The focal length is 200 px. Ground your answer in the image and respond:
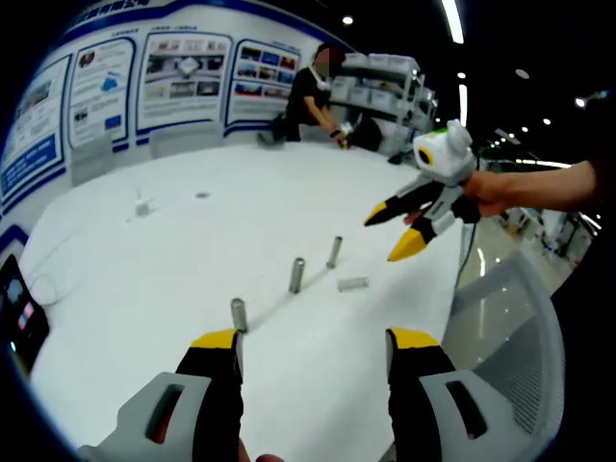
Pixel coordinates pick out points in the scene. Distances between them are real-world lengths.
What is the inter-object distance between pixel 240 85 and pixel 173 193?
205.9 centimetres

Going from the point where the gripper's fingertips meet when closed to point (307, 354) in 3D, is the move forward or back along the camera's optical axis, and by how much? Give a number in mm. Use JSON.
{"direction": "forward", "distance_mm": 90}

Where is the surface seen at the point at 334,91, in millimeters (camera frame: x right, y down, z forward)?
(325, -1979, 2299)

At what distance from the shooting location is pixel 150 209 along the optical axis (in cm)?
38.4

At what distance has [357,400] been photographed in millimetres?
161

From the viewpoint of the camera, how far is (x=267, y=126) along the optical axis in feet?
7.757

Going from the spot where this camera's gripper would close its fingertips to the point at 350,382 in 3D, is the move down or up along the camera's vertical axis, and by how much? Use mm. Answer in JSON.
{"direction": "down", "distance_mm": 104}

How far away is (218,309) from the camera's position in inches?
9.11

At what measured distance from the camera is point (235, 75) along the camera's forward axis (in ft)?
5.280

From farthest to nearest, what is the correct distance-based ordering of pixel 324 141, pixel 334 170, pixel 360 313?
1. pixel 324 141
2. pixel 334 170
3. pixel 360 313

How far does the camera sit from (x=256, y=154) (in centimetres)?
91.0

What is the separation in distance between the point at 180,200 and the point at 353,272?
1.452 feet

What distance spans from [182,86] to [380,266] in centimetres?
223.4

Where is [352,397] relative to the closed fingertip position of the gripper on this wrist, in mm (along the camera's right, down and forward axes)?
(41, 114, 50)

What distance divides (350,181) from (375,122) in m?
1.980

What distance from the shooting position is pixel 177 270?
265 mm

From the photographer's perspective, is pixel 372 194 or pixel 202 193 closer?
pixel 202 193

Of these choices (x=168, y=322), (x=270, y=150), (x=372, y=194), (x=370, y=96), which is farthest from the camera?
(x=370, y=96)

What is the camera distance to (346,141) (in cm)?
147.4

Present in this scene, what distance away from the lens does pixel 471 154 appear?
185 millimetres

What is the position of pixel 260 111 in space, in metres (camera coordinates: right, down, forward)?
(-0.626, -1.543, 2.143)

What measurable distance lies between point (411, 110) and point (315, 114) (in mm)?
2186

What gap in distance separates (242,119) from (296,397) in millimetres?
2555

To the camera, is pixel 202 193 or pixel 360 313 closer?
pixel 360 313

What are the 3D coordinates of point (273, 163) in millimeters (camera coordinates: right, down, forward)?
(-156, -305, 813)

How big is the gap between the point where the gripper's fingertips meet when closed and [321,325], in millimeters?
138

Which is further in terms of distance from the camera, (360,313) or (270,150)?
(270,150)
